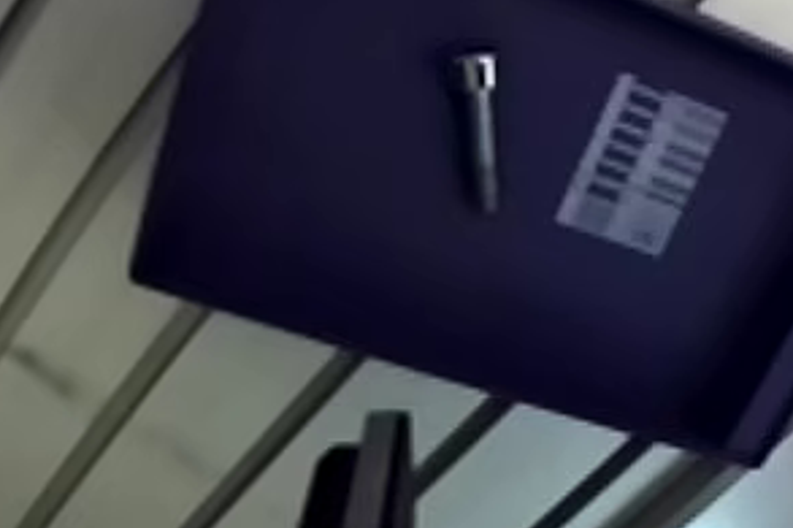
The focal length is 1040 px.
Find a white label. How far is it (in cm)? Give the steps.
Pixel: (659, 131)
Endpoints: (609, 239), (674, 93)
Span in pixels = √((674 − 609)² + (239 − 93)²) = 160 px
Real span ≈ 4.9 cm
Distance = focal length × real span ÷ span in pixels = 1040 × 4.9 ÷ 160 = 31.9 cm
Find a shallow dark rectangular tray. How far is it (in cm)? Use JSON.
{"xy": [318, 231], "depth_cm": 31.2}
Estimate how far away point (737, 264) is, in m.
0.325
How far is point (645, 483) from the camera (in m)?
0.373
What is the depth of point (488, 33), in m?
0.287
